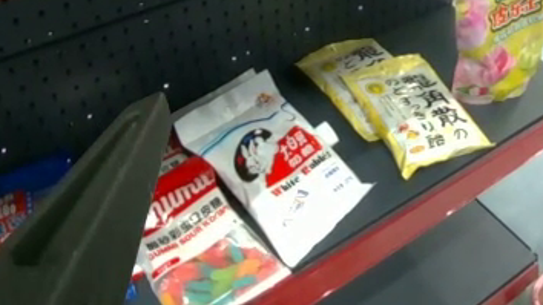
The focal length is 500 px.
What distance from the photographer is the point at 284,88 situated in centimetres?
70.5

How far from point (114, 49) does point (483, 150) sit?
0.456m

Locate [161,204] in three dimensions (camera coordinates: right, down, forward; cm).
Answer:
(-11.0, 5.4, 53.2)

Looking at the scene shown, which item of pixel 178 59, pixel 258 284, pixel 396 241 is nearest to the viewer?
pixel 258 284

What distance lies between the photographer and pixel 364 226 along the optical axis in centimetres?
54.9

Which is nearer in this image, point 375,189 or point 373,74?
point 375,189

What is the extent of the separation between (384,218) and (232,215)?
0.552 ft

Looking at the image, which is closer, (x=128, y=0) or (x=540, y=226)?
(x=128, y=0)

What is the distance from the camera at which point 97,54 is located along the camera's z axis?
0.583 metres

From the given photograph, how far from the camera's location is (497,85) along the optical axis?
63.6cm

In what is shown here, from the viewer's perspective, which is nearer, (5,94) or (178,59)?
(5,94)

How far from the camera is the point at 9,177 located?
1.985 ft

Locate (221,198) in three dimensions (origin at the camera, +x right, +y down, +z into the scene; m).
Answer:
(-0.050, 0.048, 0.529)

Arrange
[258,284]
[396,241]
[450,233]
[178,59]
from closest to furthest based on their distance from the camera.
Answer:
[258,284] → [396,241] → [178,59] → [450,233]

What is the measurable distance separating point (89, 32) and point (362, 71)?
1.123 ft

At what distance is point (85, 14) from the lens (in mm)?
549

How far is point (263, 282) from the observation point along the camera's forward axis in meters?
0.509

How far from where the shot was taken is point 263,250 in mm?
521

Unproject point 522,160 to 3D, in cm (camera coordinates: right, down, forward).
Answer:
(33.1, 1.1, 63.2)

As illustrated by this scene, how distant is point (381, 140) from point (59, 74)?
379 millimetres

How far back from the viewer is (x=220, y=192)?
0.533m

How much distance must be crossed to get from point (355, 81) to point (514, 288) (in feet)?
1.709

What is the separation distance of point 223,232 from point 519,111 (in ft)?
1.384
